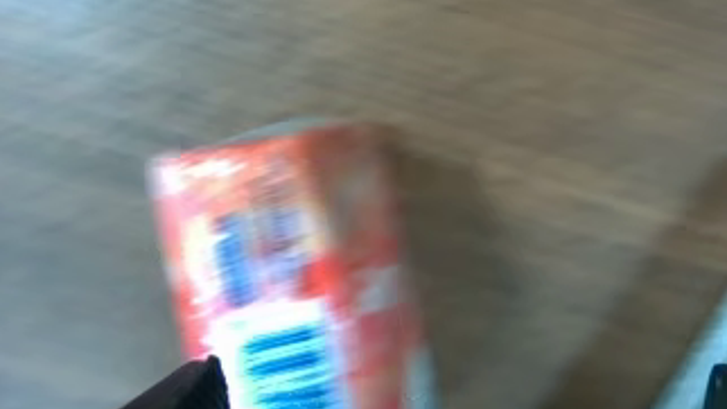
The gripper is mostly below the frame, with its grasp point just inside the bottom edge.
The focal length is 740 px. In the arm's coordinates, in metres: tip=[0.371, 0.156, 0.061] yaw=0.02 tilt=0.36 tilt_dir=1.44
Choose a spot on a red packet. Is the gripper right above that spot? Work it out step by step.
Red packet: pixel (292, 290)
Spot straight below the gripper: (444, 259)
Offset right in the picture ≈ -0.025 m
Offset up in the picture ≈ 0.008 m (measured parallel to the ground, though from here the point appears below the landing spot)
Picture right, in the arm's axes = (cos(yaw), sin(yaw)) = (cos(0.02), sin(0.02)) = (1.000, 0.020)
Picture up, in the arm's axes = (-sin(yaw), cos(yaw)) = (-0.020, 1.000)
Move = offset right × picture right + offset up × picture up = -0.025 × (1.000, 0.020) + 0.008 × (-0.020, 1.000) = (-0.025, 0.007) m
Goal = tip + move = (0.371, 0.156) + (-0.025, 0.007) = (0.346, 0.163) m
Distance to move = √((-0.025)² + 0.007²) = 0.026 m
Lined up (within 0.02 m)? 0.026 ≥ 0.02, so no
